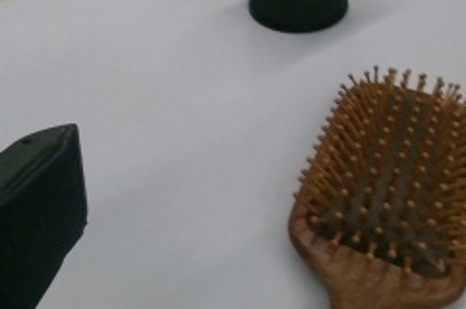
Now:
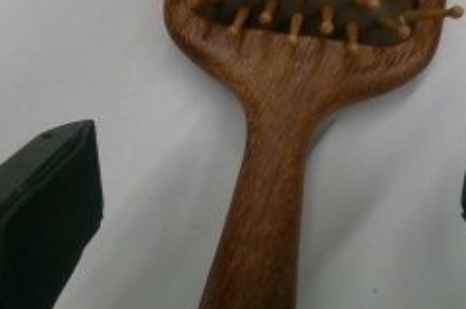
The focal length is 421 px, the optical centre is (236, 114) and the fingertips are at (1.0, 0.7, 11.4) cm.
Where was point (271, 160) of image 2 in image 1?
out of view
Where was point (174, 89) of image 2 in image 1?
[282, 274]
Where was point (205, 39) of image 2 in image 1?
[312, 244]
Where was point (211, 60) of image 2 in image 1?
[313, 259]
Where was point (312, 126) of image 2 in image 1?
out of view
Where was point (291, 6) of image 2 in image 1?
[370, 237]
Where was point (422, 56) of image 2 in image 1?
[455, 291]
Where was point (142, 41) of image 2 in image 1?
[265, 237]
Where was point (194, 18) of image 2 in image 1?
[307, 230]
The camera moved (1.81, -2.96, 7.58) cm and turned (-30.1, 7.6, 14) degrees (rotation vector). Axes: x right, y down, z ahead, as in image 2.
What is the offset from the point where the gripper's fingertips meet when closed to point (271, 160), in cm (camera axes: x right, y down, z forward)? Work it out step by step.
Same point in image 1: out of view, so can't triangulate
Depth by eye ~ 11.5 cm
Right of the camera = (x - centre x) * depth / focal length = (271 - 236) * 11.5 / 421 = 1.0 cm
Down from the camera = (y - centre y) * depth / focal length = (160 - 114) * 11.5 / 421 = 1.3 cm
From the fingertips = (right, down, depth) - fingertips = (1.0, 1.3, 11.5) - (1.0, 0.7, 11.4) = (0.0, 0.6, 0.1) cm
Between the fingers? yes
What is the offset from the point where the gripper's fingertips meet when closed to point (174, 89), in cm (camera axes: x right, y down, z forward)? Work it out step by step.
Same point in image 1: (282, 274)
Lens distortion: small
Corrected for the turn = (282, 274) rotated by (30.1, -7.6, -14) degrees = (233, 38)
Disparity in x = 233 - 174 = 59 px
Pixels from centre = 233 - 236 = -3 px
Depth = (focal length * move right - pixels from centre * move ahead) / disparity = (421 * 1.81 - (-3) * 7.58) / 59 = (762.01 - (-22.74)) / 59 = 784.75 / 59 = 13.3 cm
Right of the camera = (x - centre x) * depth / focal length = (174 - 236) * 13.3 / 421 = -2.0 cm
Down from the camera = (y - centre y) * depth / focal length = (89 - 114) * 13.3 / 421 = -0.8 cm
From the fingertips = (right, down, depth) - fingertips = (-2.0, -0.8, 13.3) - (1.0, 0.7, 11.4) = (-3.0, -1.5, 1.9) cm
Between the fingers? no
